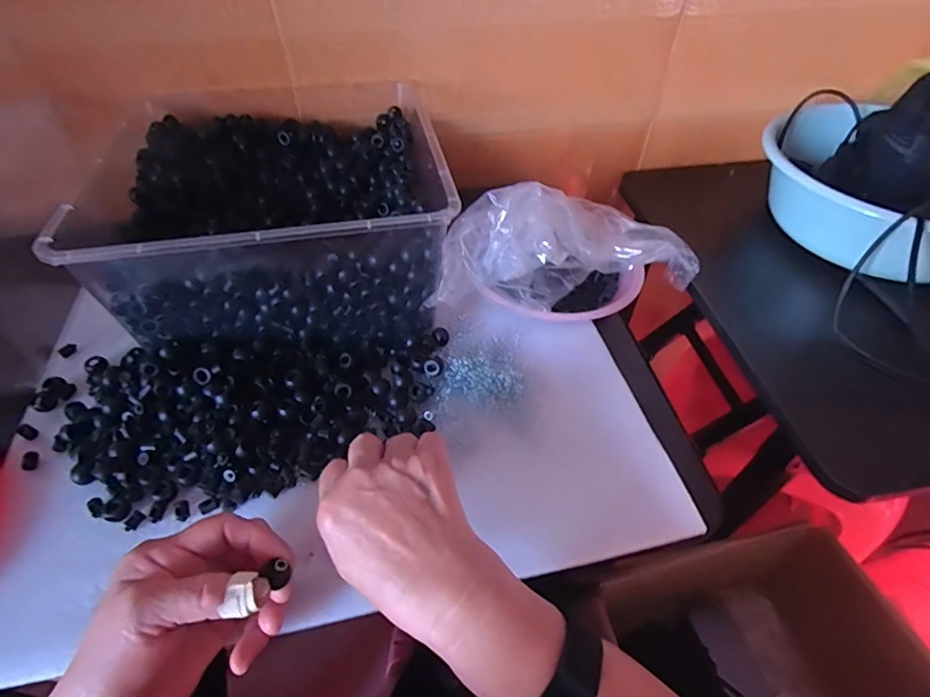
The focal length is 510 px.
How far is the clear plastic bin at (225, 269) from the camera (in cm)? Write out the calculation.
Edge pixels: (45, 224), (459, 213)
Real size ≈ 40.7 cm
Size in pixels = sqrt((459 - 45)^2 + (224 - 213)^2) = 414 px
Depth = focal length * real size / size in pixels = 510 * 40.7 / 414 = 50.1 cm
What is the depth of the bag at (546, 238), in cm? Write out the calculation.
Edge pixels: (442, 245), (695, 254)
Real size ≈ 23.0 cm
Size in pixels = sqrt((695 - 442)^2 + (254 - 245)^2) = 253 px
Depth = focal length * real size / size in pixels = 510 * 23.0 / 253 = 46.4 cm
